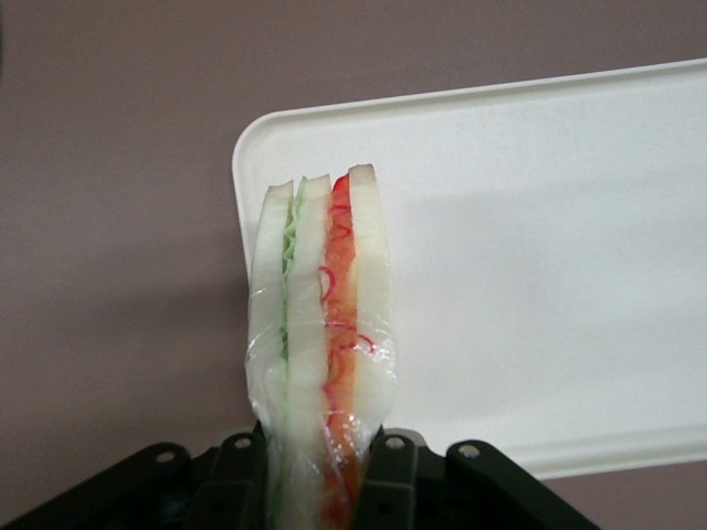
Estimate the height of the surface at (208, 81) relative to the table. 0.0 centimetres
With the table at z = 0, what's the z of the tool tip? 13.3 centimetres
